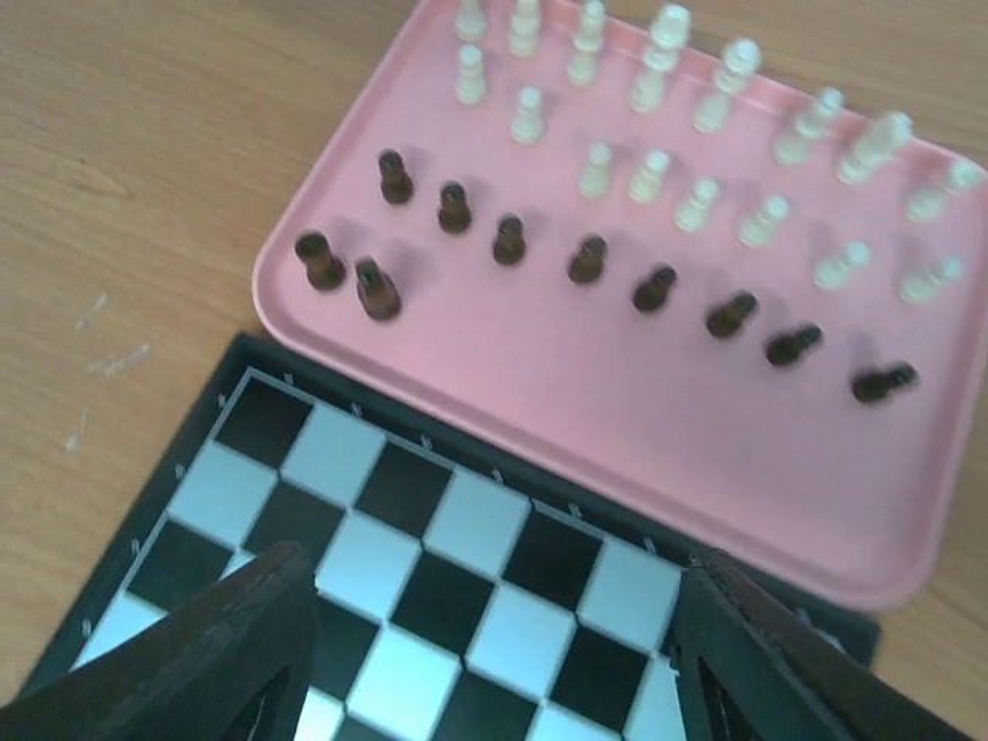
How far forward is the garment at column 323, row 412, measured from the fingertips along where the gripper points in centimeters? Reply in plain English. I can't see the garment here.
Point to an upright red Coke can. The camera can't see the upright red Coke can from here.
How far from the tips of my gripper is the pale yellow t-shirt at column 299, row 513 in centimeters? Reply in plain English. No pale yellow t-shirt in view, so I can't say.
